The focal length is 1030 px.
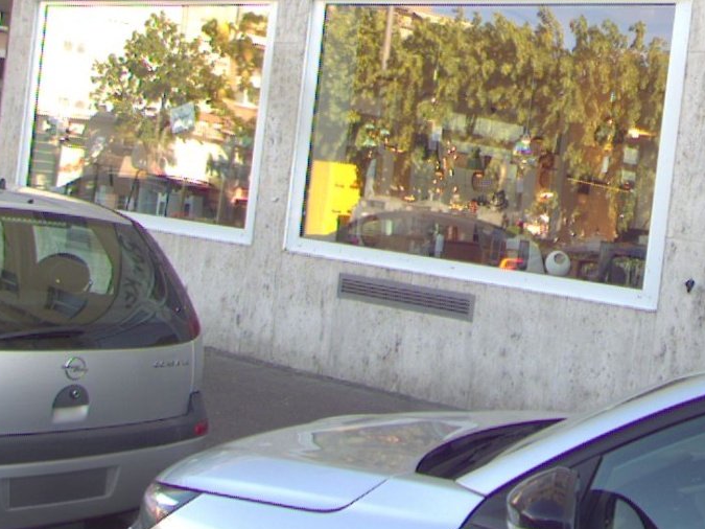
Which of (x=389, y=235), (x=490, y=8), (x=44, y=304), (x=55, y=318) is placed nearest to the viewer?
(x=55, y=318)

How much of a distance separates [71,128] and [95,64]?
77 cm

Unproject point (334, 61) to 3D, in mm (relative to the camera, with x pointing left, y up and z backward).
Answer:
(125, 1604, -8572)

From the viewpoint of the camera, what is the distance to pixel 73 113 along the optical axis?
11.1 metres

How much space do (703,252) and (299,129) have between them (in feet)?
11.7

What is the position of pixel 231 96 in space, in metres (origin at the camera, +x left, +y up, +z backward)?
(1.79, 2.47, -16.23)

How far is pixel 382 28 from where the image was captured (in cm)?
1469

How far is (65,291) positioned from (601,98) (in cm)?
922

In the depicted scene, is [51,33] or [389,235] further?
[51,33]

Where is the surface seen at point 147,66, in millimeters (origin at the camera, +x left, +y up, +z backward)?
(2179, 2089, -11760)

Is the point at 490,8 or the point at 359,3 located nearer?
the point at 490,8

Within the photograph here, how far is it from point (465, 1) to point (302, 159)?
1.85 m

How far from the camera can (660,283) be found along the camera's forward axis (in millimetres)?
6409

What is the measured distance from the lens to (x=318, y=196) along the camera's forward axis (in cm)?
862

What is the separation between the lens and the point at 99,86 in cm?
1136

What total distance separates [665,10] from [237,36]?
10.3 m

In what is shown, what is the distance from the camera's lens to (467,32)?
15.1 m

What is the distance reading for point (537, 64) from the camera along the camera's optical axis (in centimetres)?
1695

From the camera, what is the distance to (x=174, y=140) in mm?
10006

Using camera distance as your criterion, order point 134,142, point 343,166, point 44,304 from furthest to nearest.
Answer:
1. point 134,142
2. point 343,166
3. point 44,304

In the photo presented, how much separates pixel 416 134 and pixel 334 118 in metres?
11.7

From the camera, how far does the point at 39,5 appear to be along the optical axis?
10679 mm

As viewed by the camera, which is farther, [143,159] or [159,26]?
[159,26]
